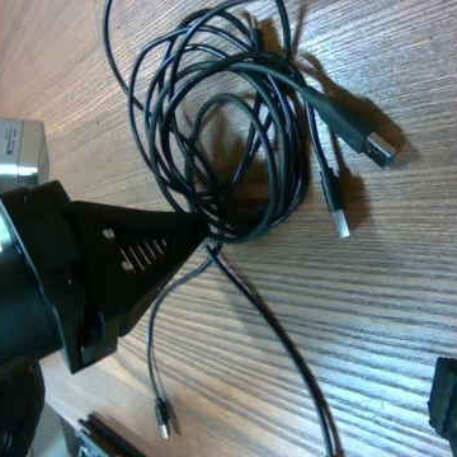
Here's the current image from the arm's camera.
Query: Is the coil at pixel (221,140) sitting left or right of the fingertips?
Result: Left.
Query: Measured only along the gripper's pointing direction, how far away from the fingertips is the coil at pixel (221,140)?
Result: Approx. 176 mm.
